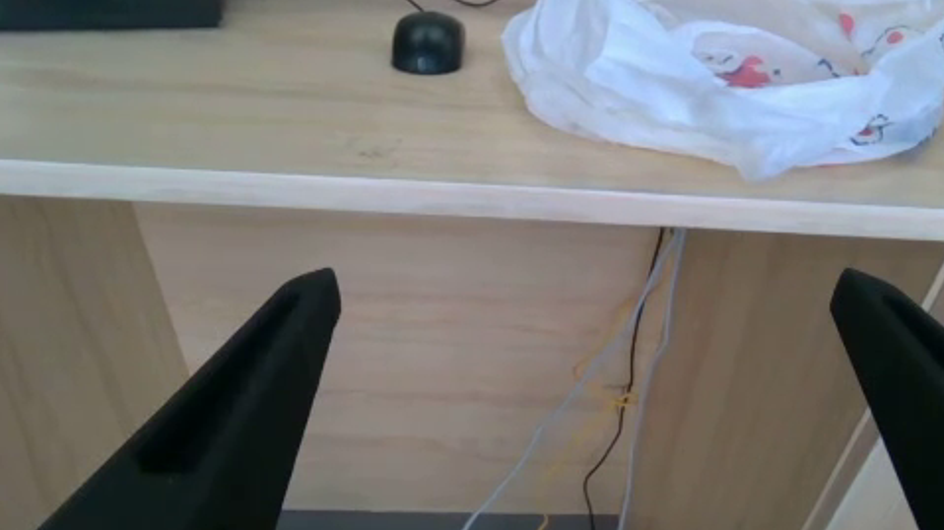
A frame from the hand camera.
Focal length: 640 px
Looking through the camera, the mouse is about 43.9 cm away.
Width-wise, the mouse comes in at 4.9 cm.
